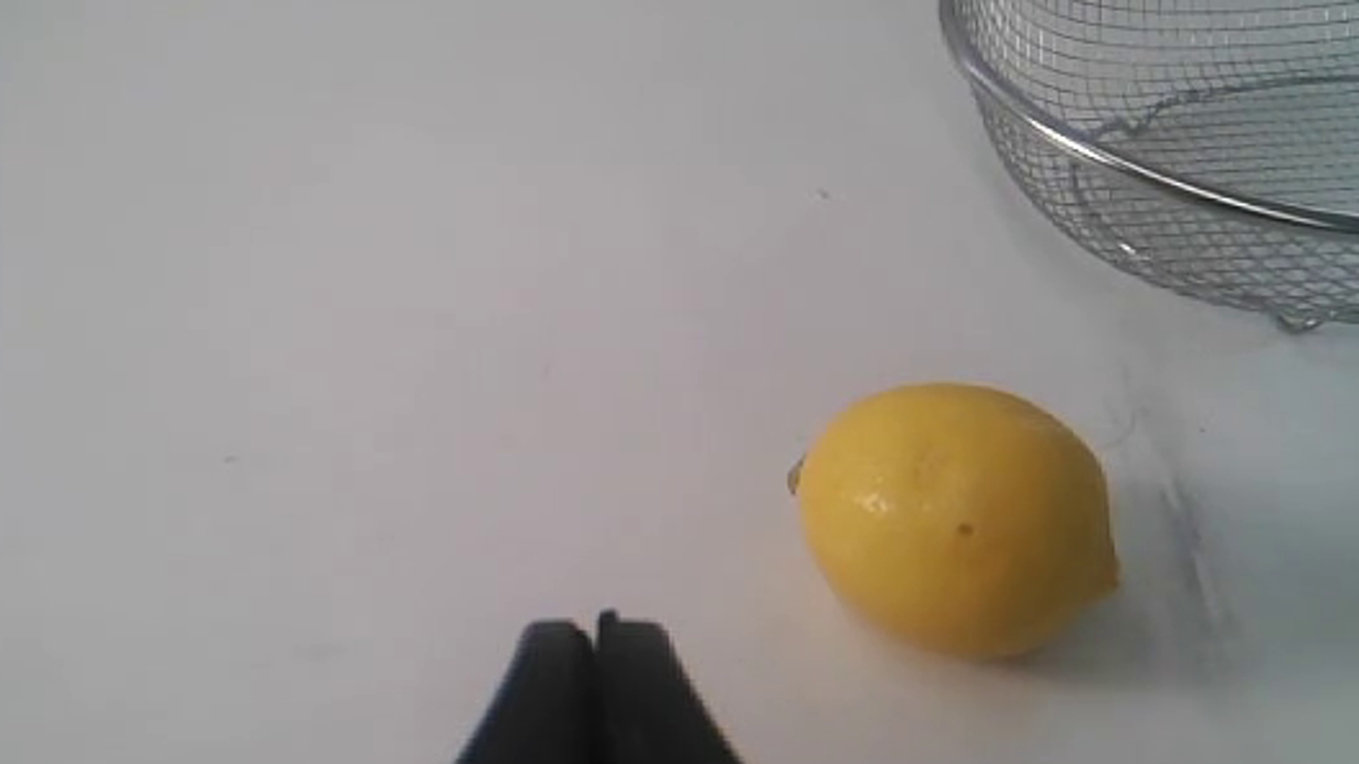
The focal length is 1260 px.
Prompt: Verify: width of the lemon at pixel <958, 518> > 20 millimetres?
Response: Yes.

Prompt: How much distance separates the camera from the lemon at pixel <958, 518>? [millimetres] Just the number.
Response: 236

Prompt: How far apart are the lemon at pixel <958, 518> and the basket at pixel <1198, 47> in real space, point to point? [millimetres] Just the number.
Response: 287

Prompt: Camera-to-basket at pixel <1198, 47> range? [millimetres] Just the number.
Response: 441

